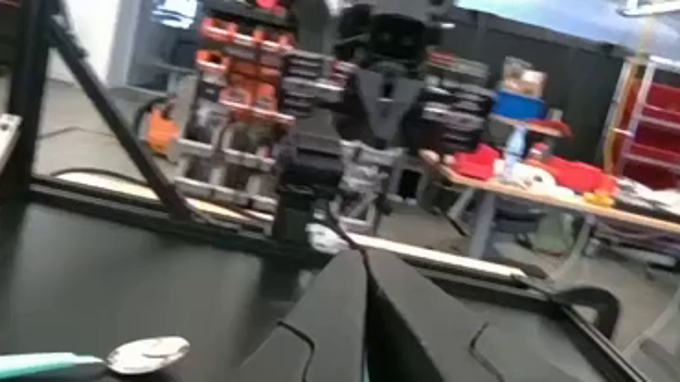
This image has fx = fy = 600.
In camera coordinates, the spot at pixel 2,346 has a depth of 430 millimetres.
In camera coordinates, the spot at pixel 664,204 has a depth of 2864 millimetres.
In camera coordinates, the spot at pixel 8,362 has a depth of 394 millimetres.
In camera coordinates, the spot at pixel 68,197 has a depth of 747 millimetres.
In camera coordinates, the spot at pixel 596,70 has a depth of 4723 millimetres.
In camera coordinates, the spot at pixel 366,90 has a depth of 487 millimetres.
